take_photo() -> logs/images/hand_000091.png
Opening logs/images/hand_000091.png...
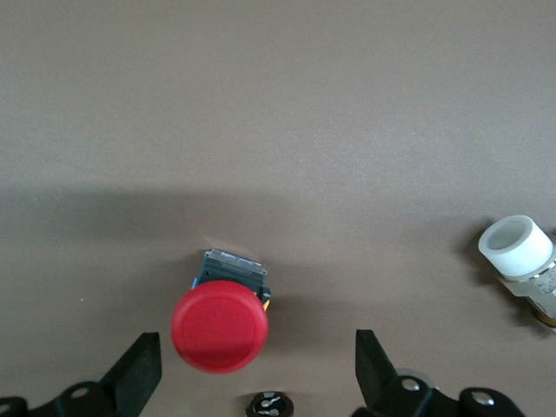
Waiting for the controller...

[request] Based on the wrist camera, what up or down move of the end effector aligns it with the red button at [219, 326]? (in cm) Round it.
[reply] up 2
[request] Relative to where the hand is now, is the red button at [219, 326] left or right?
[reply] left
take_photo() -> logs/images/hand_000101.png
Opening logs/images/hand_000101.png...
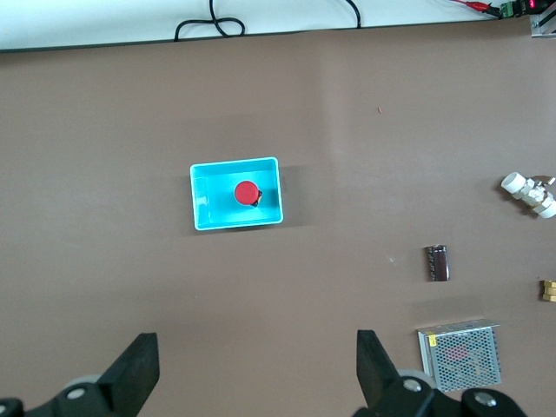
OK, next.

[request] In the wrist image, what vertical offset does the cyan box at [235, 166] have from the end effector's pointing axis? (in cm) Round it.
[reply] up 10
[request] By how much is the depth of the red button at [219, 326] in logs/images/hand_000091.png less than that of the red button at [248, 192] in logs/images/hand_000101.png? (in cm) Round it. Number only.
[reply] 40
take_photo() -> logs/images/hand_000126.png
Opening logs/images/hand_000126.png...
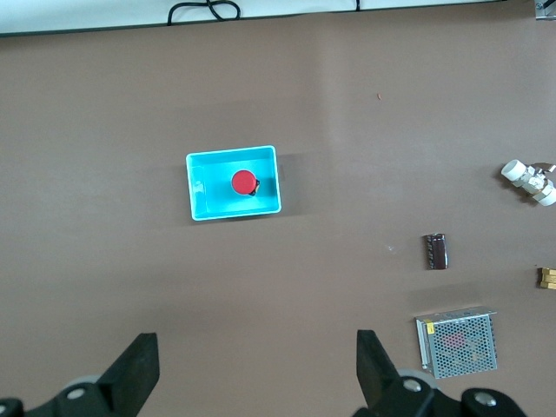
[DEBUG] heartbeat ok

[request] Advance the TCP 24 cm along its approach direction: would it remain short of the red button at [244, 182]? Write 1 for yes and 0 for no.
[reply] 1
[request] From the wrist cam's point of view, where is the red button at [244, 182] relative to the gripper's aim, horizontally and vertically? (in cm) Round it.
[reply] left 5, up 8
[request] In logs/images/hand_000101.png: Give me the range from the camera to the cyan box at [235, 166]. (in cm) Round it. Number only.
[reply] 57
